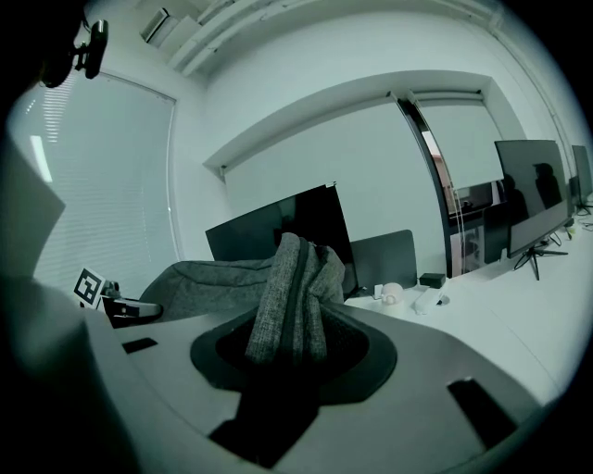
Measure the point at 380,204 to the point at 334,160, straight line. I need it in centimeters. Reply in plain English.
33 cm or so.

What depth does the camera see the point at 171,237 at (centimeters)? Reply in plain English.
62 cm from the camera.

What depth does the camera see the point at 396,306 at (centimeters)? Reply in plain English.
31 cm from the camera.

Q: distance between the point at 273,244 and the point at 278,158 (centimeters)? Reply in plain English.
Roughly 60 cm.

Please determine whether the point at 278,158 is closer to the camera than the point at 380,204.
No.

